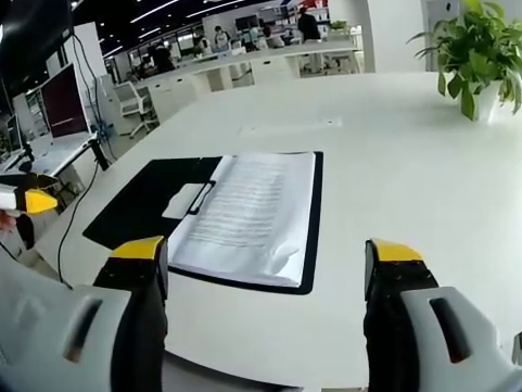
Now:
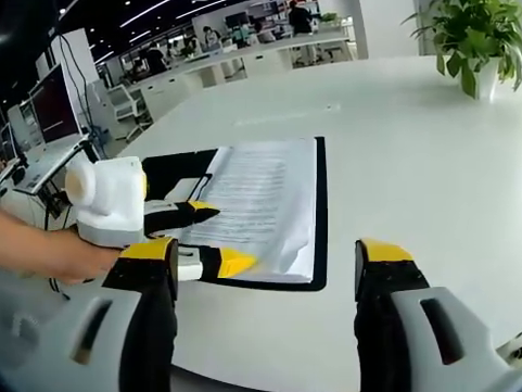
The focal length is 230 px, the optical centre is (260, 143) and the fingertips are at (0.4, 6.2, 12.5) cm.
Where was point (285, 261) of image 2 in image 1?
[276, 266]
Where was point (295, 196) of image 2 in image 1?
[291, 206]
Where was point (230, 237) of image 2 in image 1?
[229, 241]
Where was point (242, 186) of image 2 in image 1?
[243, 194]
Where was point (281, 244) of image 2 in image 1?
[274, 250]
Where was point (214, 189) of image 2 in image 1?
[217, 196]
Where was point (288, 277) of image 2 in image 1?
[278, 280]
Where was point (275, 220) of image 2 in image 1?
[271, 228]
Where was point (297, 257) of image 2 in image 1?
[288, 263]
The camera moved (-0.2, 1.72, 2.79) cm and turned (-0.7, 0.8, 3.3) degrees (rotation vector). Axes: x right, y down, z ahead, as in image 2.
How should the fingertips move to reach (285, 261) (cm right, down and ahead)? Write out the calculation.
In image 1: (276, 266)
Lens distortion: too large to triangulate
Depth by eye ≈ 22.3 cm
Right of the camera ≈ 2.6 cm
Down from the camera ≈ 12.6 cm
Offset = (right, down, depth) − fingertips = (2.6, 12.6, 22.3) − (0.4, 6.2, 12.5) = (2.2, 6.4, 9.8) cm
Between the fingers? no
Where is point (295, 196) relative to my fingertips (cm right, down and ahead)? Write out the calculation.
In image 1: (291, 206)
Lens distortion: small
Corrected for the turn = (291, 206) rotated by (0.7, -0.8, -3.3) degrees = (291, 201)
Parallax in y = 201 − 196 = 5 px, too small to triangulate
Depth by eye ≈ 31.9 cm
Right of the camera = (x − centre x) × depth ÷ focal length = (295 − 260) × 31.9 ÷ 230 = 4.9 cm
Down from the camera = (y − centre y) × depth ÷ focal length = (196 − 143) × 31.9 ÷ 230 = 7.4 cm
Offset = (right, down, depth) − fingertips = (4.9, 7.4, 31.9) − (0.4, 6.2, 12.5) = (4.5, 1.2, 19.4) cm
Between the fingers? no
